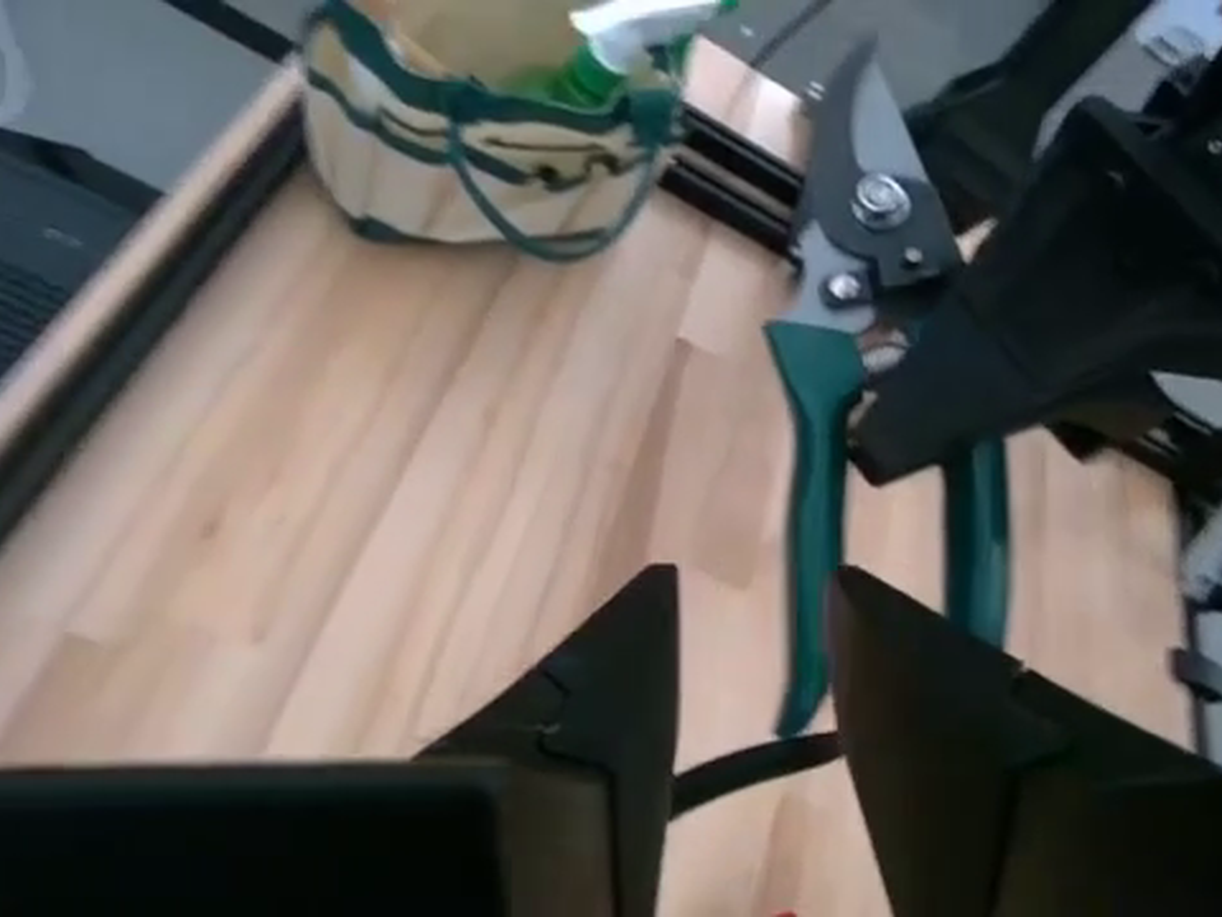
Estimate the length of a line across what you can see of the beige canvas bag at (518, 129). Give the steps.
Actual size ≈ 18.9 cm
Edges: (306, 129), (678, 129)
Apparent size = 678 - 306 = 372 px
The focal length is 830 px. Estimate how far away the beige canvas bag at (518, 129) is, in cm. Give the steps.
Distance = focal length * actual size / apparent size = 830 * 18.9 / 372 = 42.2 cm
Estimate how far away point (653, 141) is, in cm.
43.6
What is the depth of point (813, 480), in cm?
17.8
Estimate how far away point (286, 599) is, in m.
0.386
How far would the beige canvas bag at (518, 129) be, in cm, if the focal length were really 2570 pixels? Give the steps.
Distance = focal length * actual size / apparent size = 2570 * 18.9 / 372 = 130.6 cm
